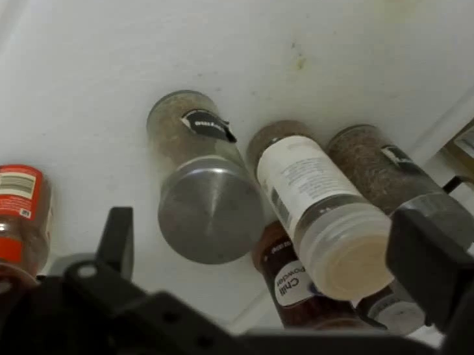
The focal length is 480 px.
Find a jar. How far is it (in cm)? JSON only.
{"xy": [335, 224], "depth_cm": 20.7}
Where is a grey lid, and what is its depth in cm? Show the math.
Location: (210, 215)
Edges: (200, 157), (219, 263)
Size in the image = sqrt((219 - 200)^2 + (263 - 157)^2) = 108 px
True size: about 4.6 cm
Depth = focal length * true size / size in the image = 480 * 4.6 / 108 = 20.4 cm
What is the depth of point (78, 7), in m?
0.236
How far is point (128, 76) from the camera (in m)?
0.257
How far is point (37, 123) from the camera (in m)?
0.266
